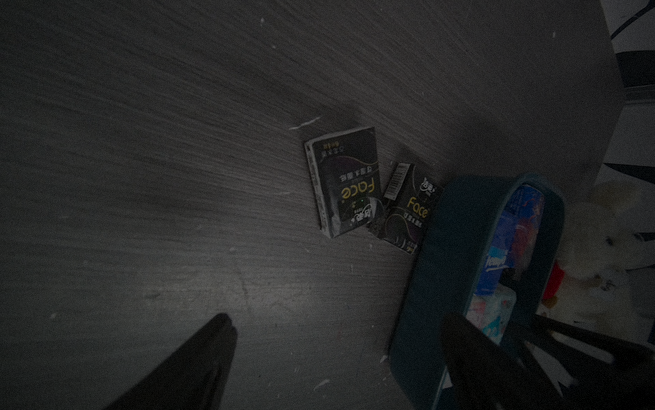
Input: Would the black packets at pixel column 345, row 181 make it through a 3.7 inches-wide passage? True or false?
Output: True
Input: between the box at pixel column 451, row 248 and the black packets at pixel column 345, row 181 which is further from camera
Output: The box
